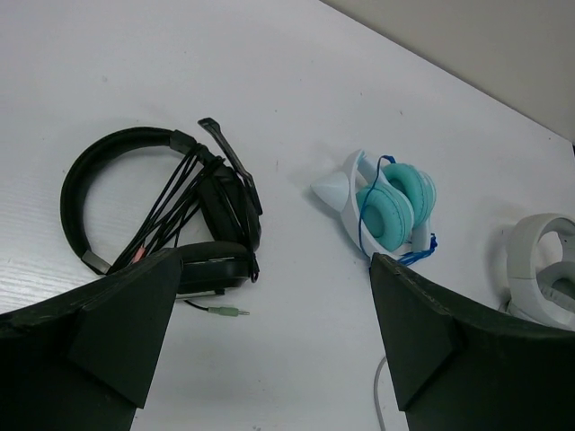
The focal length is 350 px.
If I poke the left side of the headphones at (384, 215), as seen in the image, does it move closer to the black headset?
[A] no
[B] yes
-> A
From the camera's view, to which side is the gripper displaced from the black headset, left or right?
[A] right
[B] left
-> A
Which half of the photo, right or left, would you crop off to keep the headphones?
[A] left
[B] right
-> A
